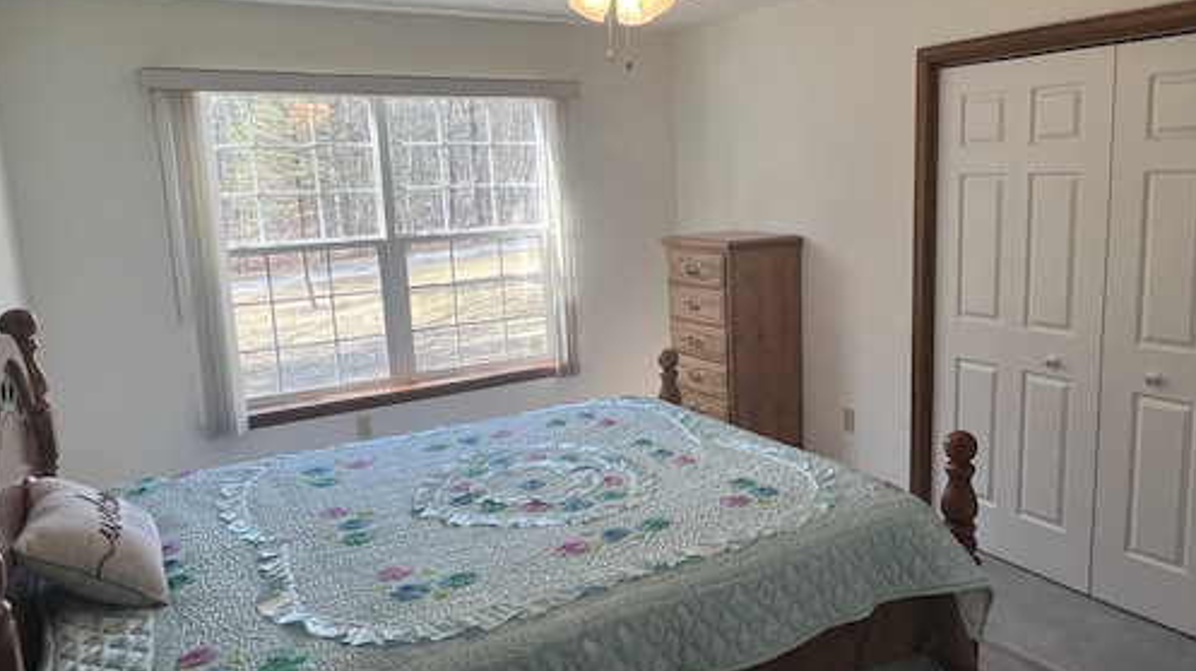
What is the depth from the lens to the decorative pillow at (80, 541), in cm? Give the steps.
Edge pixels: (12, 541), (169, 586)
Actual span across the line of sight ≈ 34.9 cm
Span in the image = sqrt((169 - 12)^2 + (586 - 541)^2) = 163 px
Focal length ≈ 860 px
Depth = focal length * actual span / span in the image = 860 * 34.9 / 163 = 184.1 cm
